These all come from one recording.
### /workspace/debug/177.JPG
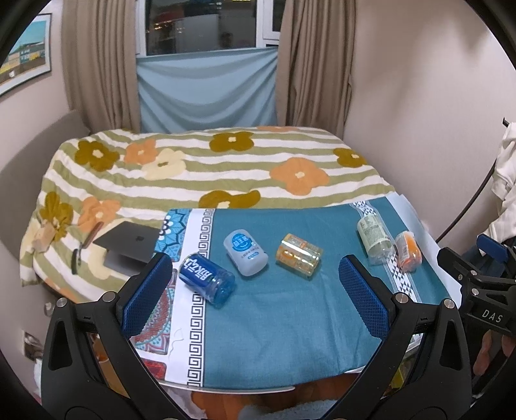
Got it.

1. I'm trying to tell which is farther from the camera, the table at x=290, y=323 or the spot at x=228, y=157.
The spot at x=228, y=157
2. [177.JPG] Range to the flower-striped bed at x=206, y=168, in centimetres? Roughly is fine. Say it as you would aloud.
Ninety-six centimetres
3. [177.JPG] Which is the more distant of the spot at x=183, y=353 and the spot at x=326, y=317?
The spot at x=326, y=317
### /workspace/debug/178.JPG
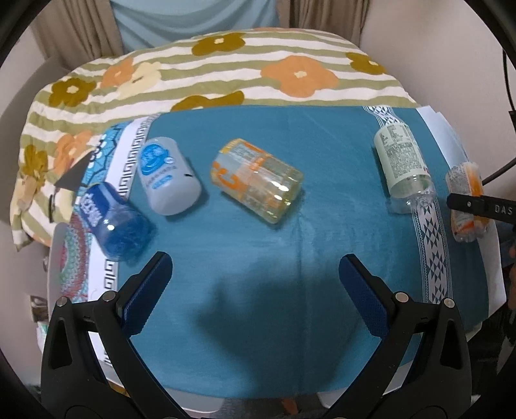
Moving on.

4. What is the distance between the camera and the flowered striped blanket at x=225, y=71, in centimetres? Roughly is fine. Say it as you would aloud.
Sixty-four centimetres
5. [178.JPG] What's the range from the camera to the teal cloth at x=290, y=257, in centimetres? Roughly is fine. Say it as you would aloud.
Twenty centimetres
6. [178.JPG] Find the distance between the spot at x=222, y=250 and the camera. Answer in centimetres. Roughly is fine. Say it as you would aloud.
Twenty-one centimetres
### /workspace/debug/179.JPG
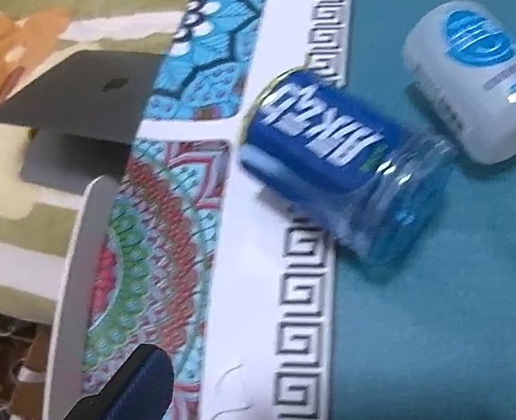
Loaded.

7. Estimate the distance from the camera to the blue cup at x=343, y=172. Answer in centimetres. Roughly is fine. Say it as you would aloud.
Eighteen centimetres
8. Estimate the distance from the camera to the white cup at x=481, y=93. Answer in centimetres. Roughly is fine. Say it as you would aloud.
Eighteen centimetres
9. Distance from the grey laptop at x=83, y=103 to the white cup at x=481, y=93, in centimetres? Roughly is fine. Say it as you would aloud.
Forty-three centimetres
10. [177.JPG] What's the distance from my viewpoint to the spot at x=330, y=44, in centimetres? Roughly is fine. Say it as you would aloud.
One hundred eight centimetres
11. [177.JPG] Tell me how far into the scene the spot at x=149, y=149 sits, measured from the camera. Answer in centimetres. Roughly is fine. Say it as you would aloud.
One hundred seven centimetres
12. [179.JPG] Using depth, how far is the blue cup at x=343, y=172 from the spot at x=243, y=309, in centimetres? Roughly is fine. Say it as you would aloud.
Nine centimetres
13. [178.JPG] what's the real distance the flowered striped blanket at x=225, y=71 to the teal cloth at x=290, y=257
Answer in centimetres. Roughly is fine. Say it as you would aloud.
Seventy-one centimetres
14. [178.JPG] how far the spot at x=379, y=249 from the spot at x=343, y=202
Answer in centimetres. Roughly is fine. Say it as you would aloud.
Seven centimetres
